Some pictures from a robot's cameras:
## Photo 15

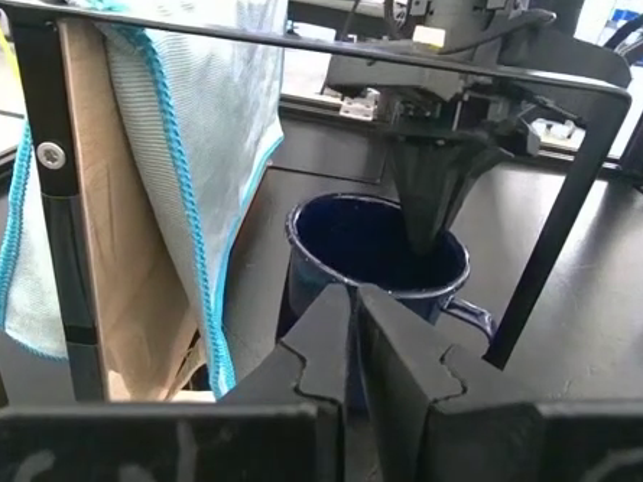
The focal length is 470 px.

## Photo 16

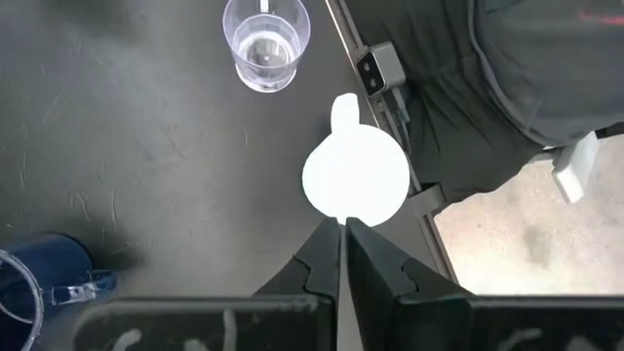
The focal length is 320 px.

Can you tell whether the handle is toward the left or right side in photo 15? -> right
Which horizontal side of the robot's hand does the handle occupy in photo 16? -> left
